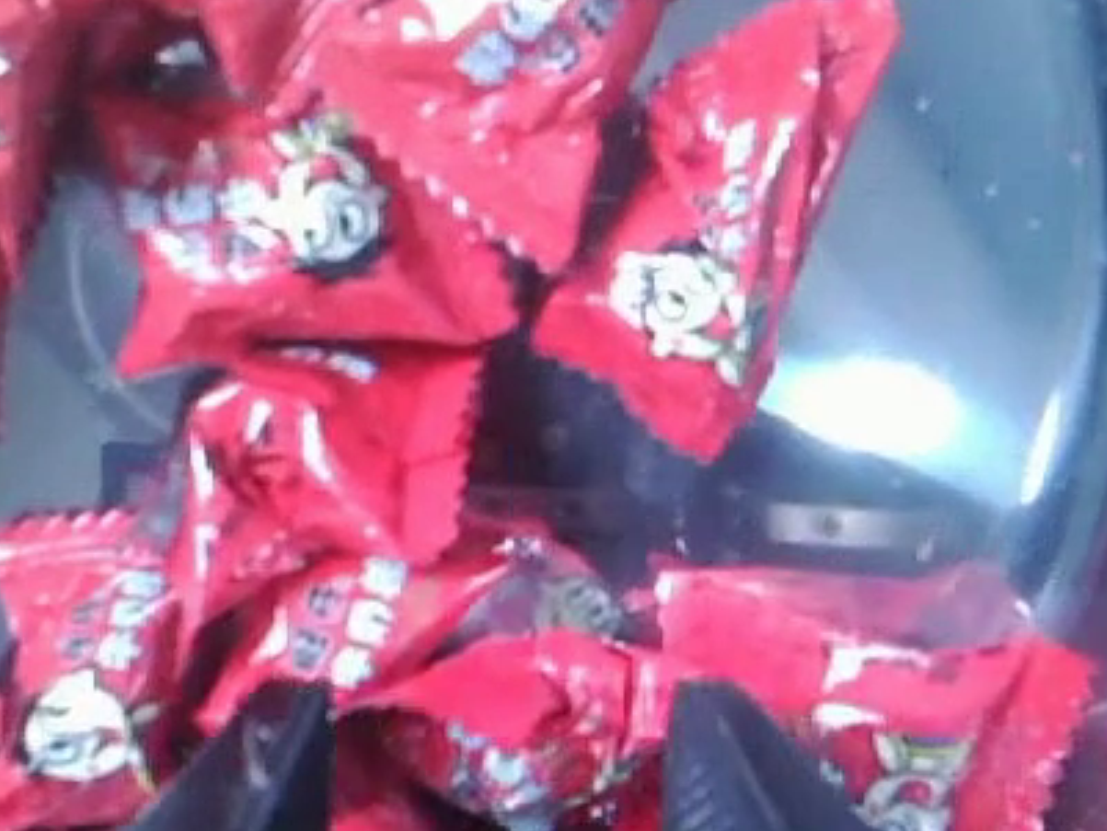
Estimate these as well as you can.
Q: is the red candy over 0.01 meters wide
Reply YES or NO.
A: YES.
